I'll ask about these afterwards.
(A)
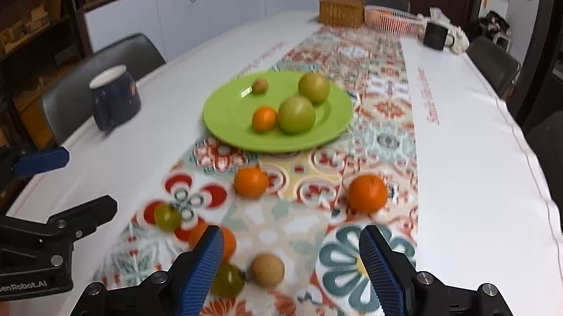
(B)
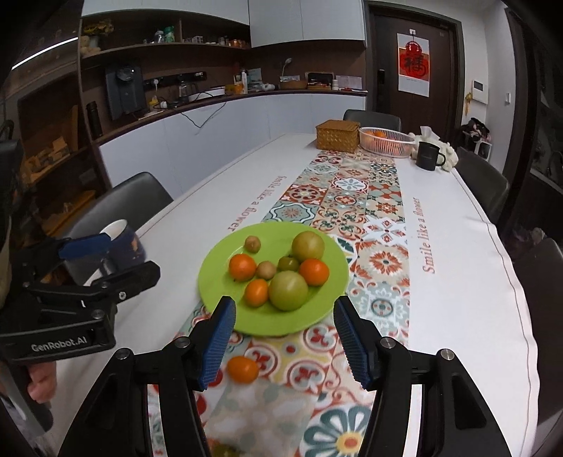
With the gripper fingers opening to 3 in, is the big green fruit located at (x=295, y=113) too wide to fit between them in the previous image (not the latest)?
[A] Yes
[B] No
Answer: B
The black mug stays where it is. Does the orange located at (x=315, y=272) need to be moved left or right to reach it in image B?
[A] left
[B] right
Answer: B
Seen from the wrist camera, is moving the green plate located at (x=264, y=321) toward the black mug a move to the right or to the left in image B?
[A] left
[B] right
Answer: B
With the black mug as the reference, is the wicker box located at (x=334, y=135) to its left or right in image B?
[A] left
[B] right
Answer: A
